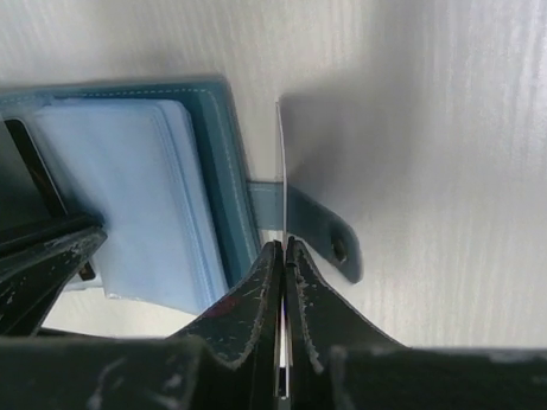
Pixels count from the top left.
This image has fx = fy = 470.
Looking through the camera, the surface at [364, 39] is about 135 millimeters away.
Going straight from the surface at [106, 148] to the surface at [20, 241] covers 50 millimeters.
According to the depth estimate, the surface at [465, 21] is 123 millimeters from the camera.
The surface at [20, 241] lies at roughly 186 millimeters from the camera.
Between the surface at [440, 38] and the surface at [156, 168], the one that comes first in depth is the surface at [440, 38].
